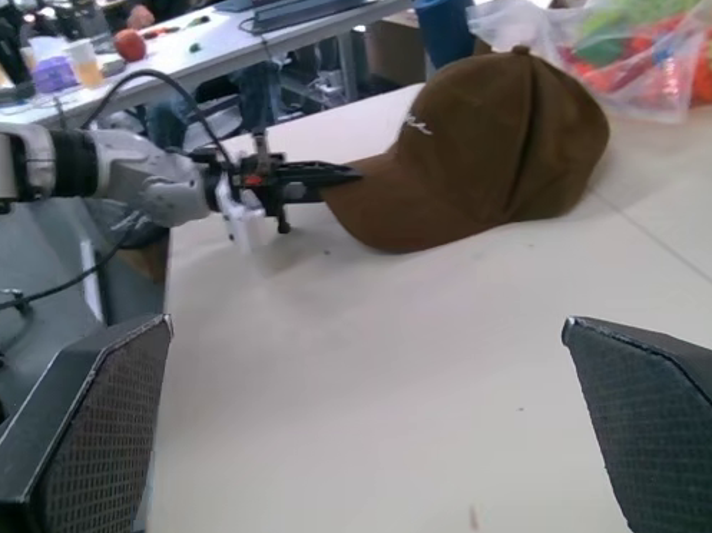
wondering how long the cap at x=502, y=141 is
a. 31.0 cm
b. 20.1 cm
b. 20.1 cm
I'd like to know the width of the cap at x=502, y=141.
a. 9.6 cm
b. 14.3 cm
b. 14.3 cm
